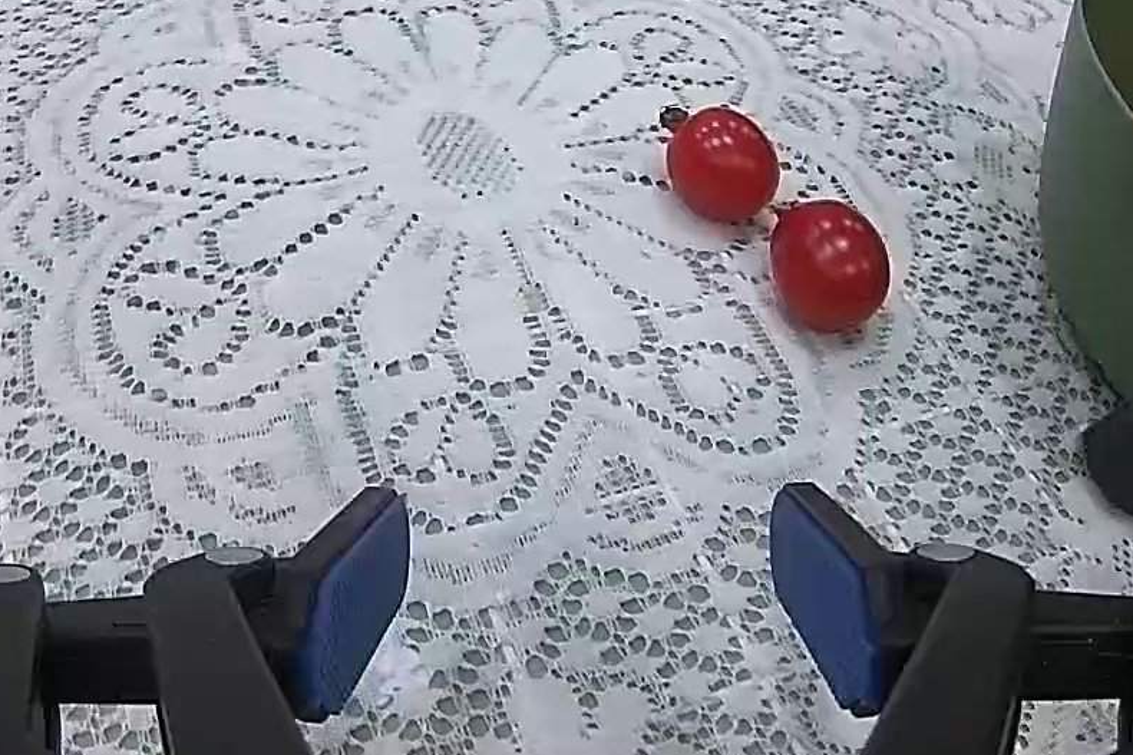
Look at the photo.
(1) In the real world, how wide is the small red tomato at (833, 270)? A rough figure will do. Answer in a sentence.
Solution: A grasp on the small red tomato at (833, 270) requires a jaw opening of about 30 millimeters.
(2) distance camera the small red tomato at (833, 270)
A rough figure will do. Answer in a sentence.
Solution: From the lens, the small red tomato at (833, 270) is about 264 millimeters away.
